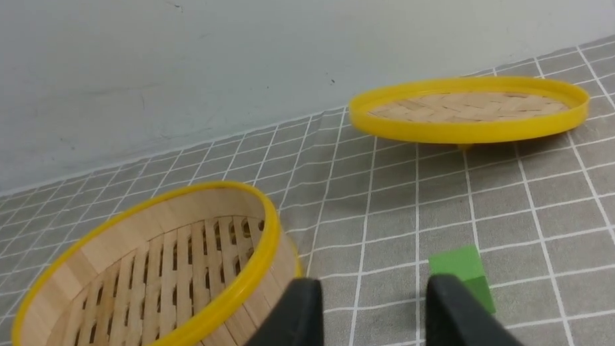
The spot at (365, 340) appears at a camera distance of 16.7 in.
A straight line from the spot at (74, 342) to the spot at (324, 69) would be 16.6 in long.
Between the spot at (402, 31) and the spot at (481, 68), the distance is 4.2 in.
